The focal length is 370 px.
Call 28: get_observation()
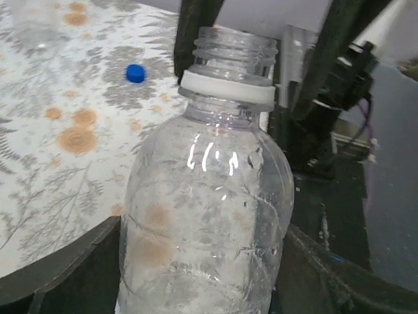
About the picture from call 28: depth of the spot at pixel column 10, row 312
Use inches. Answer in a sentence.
I'd estimate 2.4 in.
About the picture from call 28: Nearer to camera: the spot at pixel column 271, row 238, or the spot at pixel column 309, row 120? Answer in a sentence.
That's the spot at pixel column 271, row 238.
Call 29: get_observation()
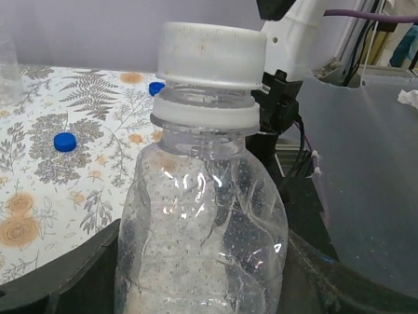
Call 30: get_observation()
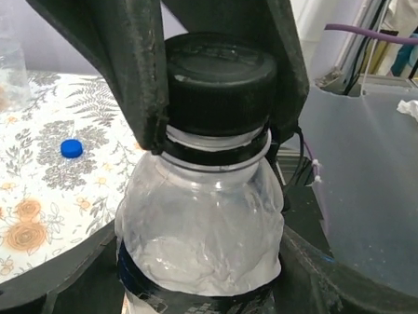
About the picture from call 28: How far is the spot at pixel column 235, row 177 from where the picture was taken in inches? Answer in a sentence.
I'd say 4.3 in.
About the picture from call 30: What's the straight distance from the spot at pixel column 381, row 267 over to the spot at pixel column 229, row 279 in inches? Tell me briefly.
Straight line: 17.0 in.
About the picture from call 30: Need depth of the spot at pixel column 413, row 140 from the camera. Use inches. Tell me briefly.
Maybe 27.3 in.
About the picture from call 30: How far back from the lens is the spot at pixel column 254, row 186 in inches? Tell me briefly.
3.9 in from the camera.
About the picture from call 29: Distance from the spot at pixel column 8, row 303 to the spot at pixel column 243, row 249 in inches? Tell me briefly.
2.3 in
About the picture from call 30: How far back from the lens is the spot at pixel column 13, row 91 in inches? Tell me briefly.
22.2 in.
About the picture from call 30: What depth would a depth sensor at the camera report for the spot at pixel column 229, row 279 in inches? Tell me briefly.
About 3.8 in from the camera.
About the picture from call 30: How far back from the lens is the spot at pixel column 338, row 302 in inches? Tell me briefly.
2.8 in or so.
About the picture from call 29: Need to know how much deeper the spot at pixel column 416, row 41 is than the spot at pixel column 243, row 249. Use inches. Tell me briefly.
Roughly 74.0 in.
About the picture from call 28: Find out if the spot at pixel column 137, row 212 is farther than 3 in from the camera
Yep.
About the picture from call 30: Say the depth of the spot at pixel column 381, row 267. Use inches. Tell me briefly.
Roughly 18.0 in from the viewpoint.
